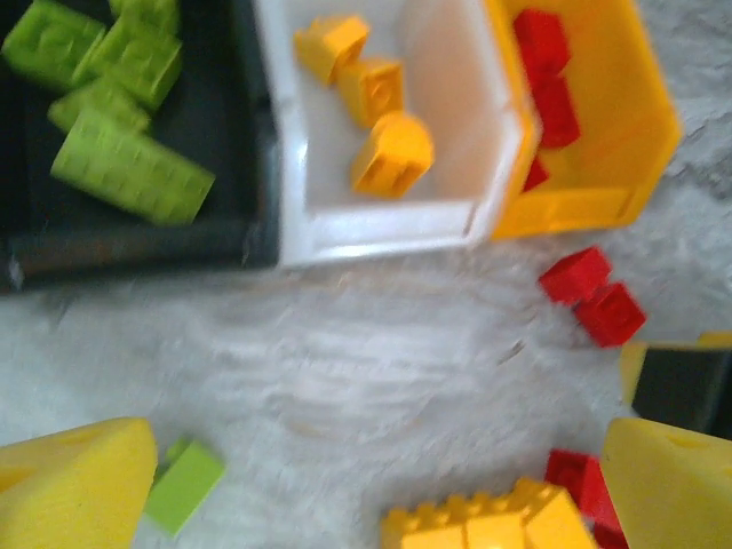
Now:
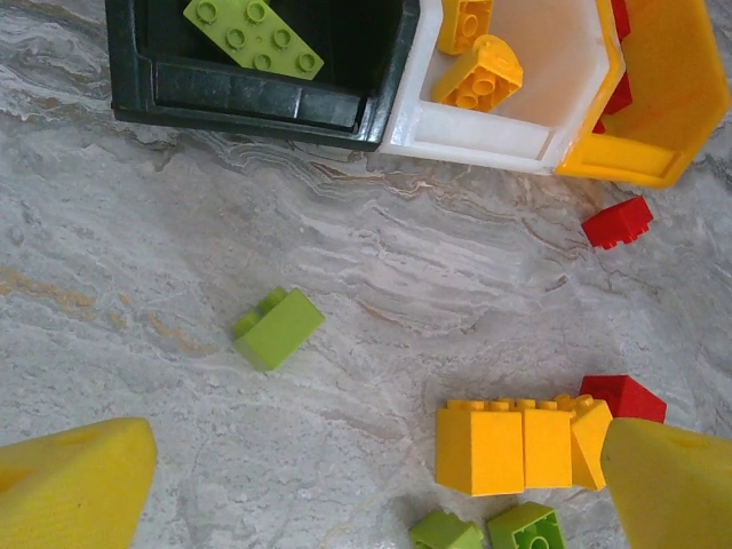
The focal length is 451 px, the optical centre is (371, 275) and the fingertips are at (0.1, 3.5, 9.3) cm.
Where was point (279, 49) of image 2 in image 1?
[160, 182]
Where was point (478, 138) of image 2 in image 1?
[390, 230]
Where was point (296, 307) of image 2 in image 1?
[195, 461]
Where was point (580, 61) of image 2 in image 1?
[491, 129]
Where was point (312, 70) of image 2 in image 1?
[200, 194]
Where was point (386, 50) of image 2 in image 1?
[256, 179]
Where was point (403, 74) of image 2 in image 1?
[280, 197]
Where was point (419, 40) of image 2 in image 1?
[288, 163]
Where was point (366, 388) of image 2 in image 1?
[298, 512]
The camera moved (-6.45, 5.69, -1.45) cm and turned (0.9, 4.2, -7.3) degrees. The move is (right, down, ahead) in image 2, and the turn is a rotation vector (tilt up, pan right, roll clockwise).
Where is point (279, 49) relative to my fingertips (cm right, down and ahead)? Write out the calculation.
Match in image 1: (160, 182)
Lens distortion: small
With the camera's turn undone = (160, 182) rotated by (-0.9, -4.2, 7.3) degrees = (133, 157)
Parallax in x = 133 - 279 = -146 px
Pixels from centre = 133 - 371 = -238 px
Depth = (focal length * move right - pixels from centre * move ahead) / parallax = (451 * (-6.45) - (-238) * (-1.45)) / (-146) = (-2908.95 - 345.1) / (-146) = -3254.05 / (-146) = 22.3 cm
Right of the camera = (x - centre x) * depth / focal length = (279 - 371) * 22.3 / 451 = -4.5 cm
Down from the camera = (y - centre y) * depth / focal length = (49 - 275) * 22.3 / 451 = -11.2 cm
From the fingertips = (right, down, depth) - fingertips = (-4.5, -11.2, 22.3) - (0.1, 3.5, 9.3) = (-4.6, -14.7, 13.0) cm
Between the fingers? no
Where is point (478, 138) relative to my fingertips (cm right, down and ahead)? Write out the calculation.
Match in image 1: (390, 230)
Lens distortion: small
With the camera's turn undone = (390, 230) rotated by (-0.9, -4.2, 7.3) degrees = (362, 238)
Parallax in x = 362 - 478 = -116 px
Pixels from centre = 362 - 371 = -9 px
Depth = (focal length * move right - pixels from centre * move ahead) / parallax = (451 * (-6.45) - (-9) * (-1.45)) / (-116) = (-2908.95 - 13.05) / (-116) = -2922 / (-116) = 25.2 cm
Right of the camera = (x - centre x) * depth / focal length = (478 - 371) * 25.2 / 451 = 6.0 cm
Down from the camera = (y - centre y) * depth / focal length = (138 - 275) * 25.2 / 451 = -7.7 cm
From the fingertips = (right, down, depth) - fingertips = (6.0, -7.7, 25.2) - (0.1, 3.5, 9.3) = (5.9, -11.2, 15.9) cm
Between the fingers? no
